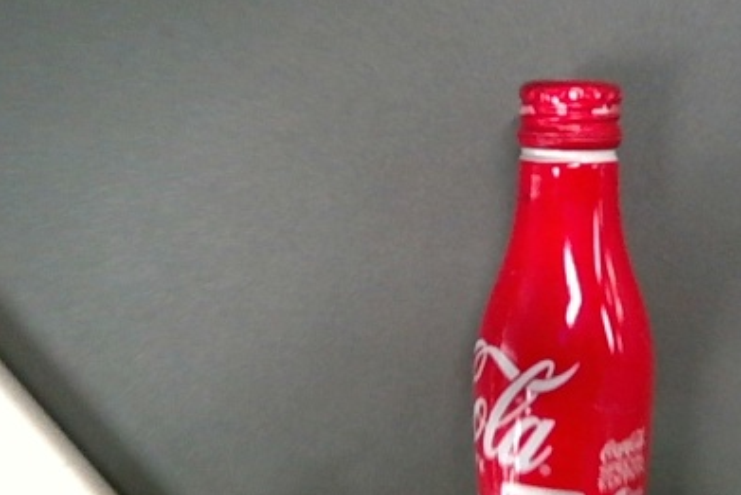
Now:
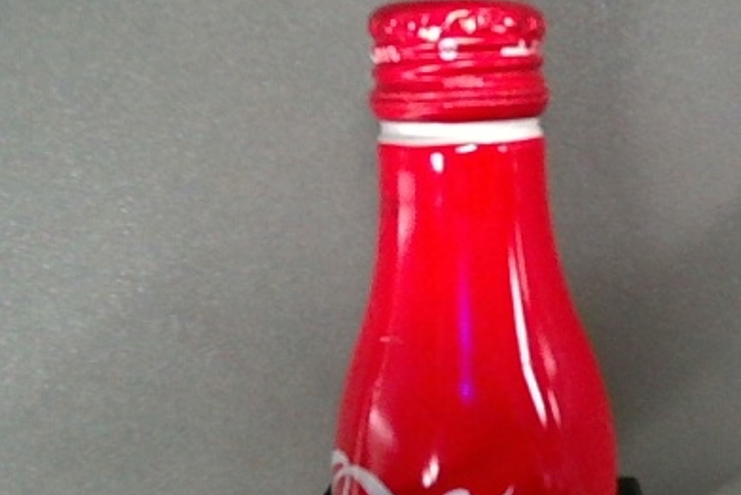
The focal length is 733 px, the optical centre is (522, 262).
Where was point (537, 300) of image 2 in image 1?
[608, 254]
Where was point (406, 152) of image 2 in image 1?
[537, 166]
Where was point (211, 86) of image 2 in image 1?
[407, 117]
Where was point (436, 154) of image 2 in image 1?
[555, 168]
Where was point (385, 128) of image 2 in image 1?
[524, 151]
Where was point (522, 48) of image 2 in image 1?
[606, 108]
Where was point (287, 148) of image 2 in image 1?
[451, 158]
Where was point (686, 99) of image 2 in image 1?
[710, 137]
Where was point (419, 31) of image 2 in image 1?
[547, 98]
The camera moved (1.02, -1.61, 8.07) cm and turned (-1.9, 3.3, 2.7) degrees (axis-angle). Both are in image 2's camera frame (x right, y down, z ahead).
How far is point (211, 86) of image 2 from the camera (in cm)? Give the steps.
In image 1: (407, 117)
Lens distortion: small
With the camera's turn undone = (407, 117) rotated by (1.9, -3.3, -2.7) degrees = (355, 97)
Disparity in x = 355 - 211 = 144 px
Pixels from centre = 355 - 522 = -167 px
Depth = (focal length · move right - pixels from centre · move ahead) / disparity = (733 · 1.02 - (-167) · 8.07) / 144 = (747.66 - (-1347.69)) / 144 = 2095.35 / 144 = 14.6 cm
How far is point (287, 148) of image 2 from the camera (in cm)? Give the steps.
In image 1: (451, 158)
Lens distortion: small
With the camera's turn undone = (451, 158) rotated by (1.9, -3.3, -2.7) degrees = (402, 137)
Disparity in x = 402 - 287 = 115 px
Pixels from centre = 402 - 522 = -120 px
Depth = (focal length · move right - pixels from centre · move ahead) / disparity = (733 · 1.02 - (-120) · 8.07) / 115 = (747.66 - (-968.4)) / 115 = 1716.06 / 115 = 14.9 cm
